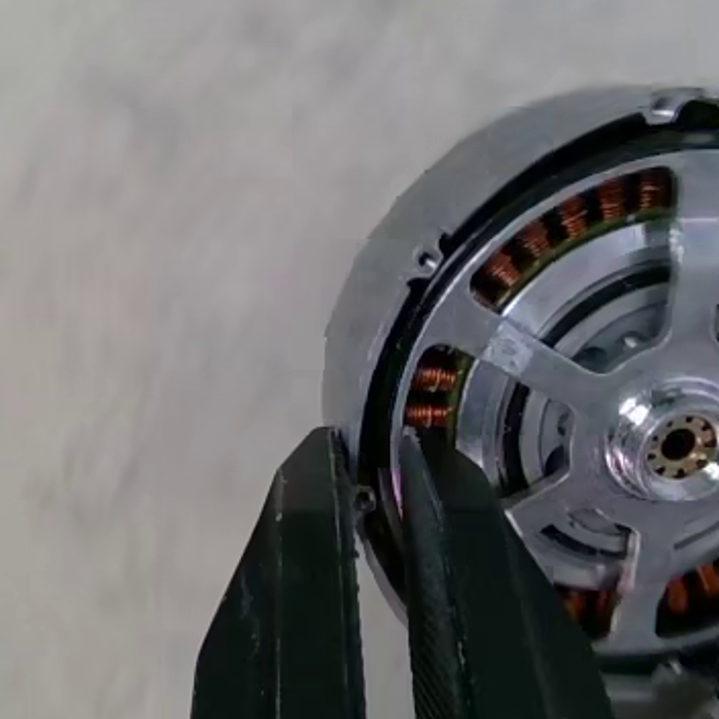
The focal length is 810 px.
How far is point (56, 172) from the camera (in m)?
0.187
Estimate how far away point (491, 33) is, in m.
0.187
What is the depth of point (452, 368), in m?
0.101
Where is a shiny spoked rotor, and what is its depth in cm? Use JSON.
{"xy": [675, 331], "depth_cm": 9.6}
